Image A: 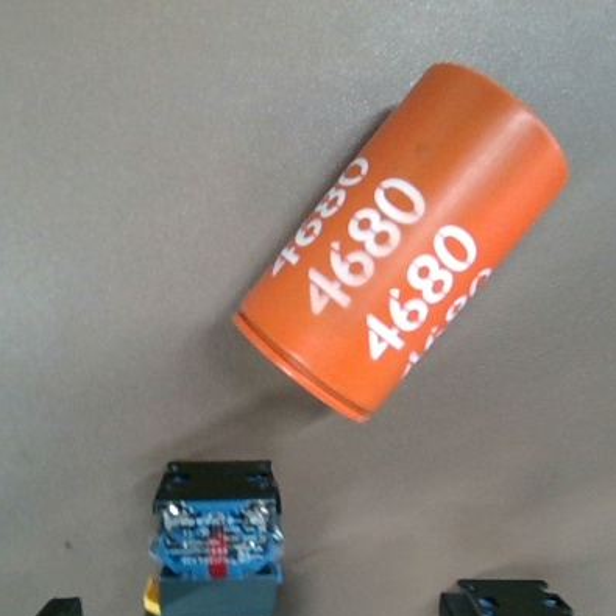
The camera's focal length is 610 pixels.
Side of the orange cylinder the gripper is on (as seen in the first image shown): left
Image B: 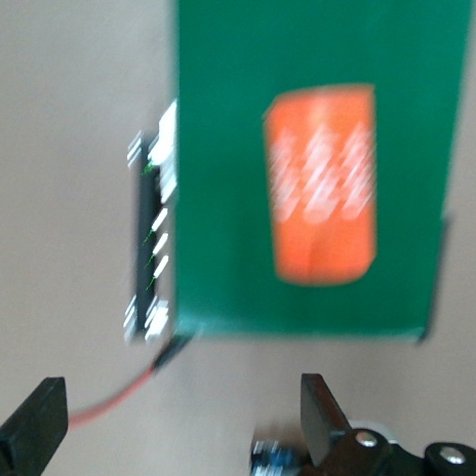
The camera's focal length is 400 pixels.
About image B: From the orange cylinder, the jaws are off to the left as seen in the photo.
